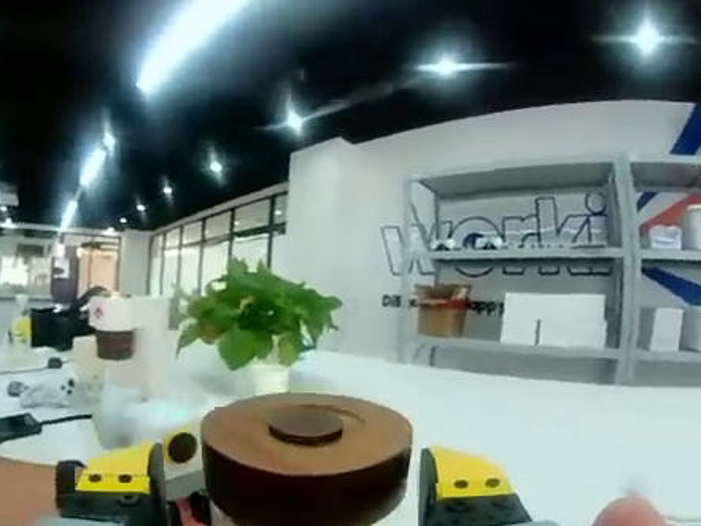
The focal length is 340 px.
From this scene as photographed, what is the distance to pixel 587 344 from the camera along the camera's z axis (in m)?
1.54

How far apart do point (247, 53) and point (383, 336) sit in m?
2.71

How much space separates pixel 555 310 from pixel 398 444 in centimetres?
198.4

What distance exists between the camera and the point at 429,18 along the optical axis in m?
1.89

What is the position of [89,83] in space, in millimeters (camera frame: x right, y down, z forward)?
(-2185, -1669, 1981)

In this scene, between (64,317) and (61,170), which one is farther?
(61,170)

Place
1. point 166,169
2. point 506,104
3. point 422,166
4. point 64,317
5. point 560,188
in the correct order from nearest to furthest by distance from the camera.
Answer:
1. point 64,317
2. point 560,188
3. point 506,104
4. point 422,166
5. point 166,169

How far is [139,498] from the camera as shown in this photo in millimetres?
56

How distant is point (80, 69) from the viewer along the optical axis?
5.770ft

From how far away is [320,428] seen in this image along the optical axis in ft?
0.35

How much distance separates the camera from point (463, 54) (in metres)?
2.20

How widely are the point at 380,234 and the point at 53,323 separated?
2.72 meters

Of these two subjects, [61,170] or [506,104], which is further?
[61,170]

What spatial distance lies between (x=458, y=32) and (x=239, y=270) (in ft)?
7.81

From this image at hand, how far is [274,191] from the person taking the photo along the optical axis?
4.79 meters

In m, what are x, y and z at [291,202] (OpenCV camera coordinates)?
(-0.647, -0.683, 3.707)

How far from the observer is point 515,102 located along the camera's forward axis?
237.2 cm

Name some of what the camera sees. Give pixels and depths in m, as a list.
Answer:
- potted plant (256, 324): 0.682 m
- lid (307, 463): 0.084 m
